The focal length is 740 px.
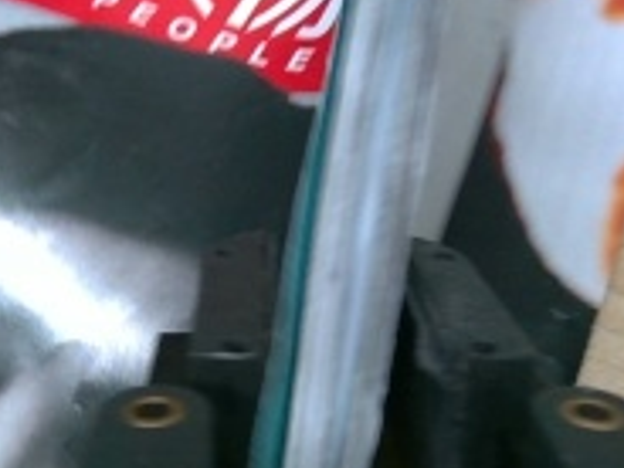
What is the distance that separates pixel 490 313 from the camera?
8.2 cm

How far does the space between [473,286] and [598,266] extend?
0.055 m

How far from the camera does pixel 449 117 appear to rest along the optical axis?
136mm

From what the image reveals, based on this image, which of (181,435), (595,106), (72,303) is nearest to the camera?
(181,435)

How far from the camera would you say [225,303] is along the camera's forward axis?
0.086m

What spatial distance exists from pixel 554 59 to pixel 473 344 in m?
0.099

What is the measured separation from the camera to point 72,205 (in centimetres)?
13.9

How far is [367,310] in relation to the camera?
7.7 cm

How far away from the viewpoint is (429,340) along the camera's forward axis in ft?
0.259

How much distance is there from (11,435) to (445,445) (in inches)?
2.99

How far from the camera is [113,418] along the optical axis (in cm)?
6.8

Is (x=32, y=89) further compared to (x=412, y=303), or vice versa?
(x=32, y=89)

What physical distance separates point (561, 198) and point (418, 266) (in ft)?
0.191

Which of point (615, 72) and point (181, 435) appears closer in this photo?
point (181, 435)

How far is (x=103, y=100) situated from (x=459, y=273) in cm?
9.2

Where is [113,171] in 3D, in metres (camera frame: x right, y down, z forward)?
(-0.039, -0.012, 0.143)

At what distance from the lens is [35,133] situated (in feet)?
0.483

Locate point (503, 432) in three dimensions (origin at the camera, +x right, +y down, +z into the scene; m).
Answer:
(0.019, 0.020, 0.074)

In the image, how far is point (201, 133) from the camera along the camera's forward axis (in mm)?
147

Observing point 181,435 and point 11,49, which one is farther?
point 11,49

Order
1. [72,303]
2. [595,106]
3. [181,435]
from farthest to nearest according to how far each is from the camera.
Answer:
[595,106]
[72,303]
[181,435]

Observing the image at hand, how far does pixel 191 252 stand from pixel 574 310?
0.068 metres

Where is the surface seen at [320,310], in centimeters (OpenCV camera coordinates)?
(0.1, 0.8, 7.7)
